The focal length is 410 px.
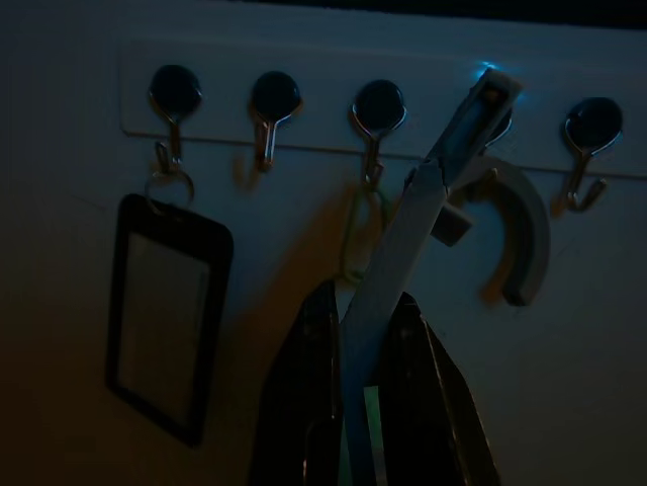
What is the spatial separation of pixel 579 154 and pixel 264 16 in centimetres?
13.1

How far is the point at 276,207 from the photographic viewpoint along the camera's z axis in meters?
0.17

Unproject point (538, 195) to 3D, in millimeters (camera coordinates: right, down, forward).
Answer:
(80, -18, 150)

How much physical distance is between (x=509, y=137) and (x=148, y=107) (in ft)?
0.47

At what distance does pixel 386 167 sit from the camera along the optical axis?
0.16 m

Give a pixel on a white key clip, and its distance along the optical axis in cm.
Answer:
(389, 274), 9.1 cm

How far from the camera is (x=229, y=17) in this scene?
157 millimetres

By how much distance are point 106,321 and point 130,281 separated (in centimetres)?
2.5

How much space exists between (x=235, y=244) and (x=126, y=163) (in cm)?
5.6

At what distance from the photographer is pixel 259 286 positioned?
17.3cm

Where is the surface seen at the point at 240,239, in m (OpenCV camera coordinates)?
(-0.035, -0.002, 0.170)

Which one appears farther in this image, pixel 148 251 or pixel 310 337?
pixel 148 251

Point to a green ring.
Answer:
(354,238)

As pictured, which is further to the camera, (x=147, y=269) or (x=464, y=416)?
(x=147, y=269)

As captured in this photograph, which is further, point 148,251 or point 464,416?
point 148,251

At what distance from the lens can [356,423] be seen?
0.09 m

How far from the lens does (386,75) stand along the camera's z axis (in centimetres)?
15.3

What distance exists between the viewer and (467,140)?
0.10m

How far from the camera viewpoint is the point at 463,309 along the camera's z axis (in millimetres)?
163
